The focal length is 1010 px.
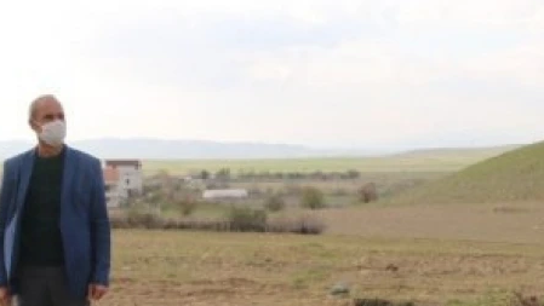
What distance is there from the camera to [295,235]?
37.3 metres

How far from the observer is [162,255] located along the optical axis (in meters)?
27.1

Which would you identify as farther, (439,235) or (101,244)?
(439,235)

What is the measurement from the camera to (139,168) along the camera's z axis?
57.0 meters

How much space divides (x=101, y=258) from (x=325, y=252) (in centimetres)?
2246

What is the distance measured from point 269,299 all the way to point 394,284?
11.8ft

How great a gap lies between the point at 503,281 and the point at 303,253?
7.85m

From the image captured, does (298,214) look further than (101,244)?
Yes

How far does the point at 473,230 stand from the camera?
4439 cm

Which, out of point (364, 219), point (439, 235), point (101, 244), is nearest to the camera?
point (101, 244)

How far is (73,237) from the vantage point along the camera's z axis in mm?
6224

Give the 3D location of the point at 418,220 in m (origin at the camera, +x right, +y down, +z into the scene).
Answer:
(7.47, 3.45, 50.86)

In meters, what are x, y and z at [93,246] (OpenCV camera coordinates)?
(-1.11, 0.59, 6.41)

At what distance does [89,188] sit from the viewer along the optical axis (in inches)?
250

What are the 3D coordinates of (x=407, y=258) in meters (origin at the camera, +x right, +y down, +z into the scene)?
(3.70, 2.87, 27.16)

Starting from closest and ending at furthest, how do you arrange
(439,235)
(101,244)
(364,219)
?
(101,244)
(439,235)
(364,219)

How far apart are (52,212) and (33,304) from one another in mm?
585

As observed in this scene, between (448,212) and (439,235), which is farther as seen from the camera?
(448,212)

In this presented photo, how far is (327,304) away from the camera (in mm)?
17336

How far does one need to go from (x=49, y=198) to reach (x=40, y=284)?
1.75 ft

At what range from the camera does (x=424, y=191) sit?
77903 mm

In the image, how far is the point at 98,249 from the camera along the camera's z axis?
639 centimetres

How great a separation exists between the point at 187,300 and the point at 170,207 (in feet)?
102
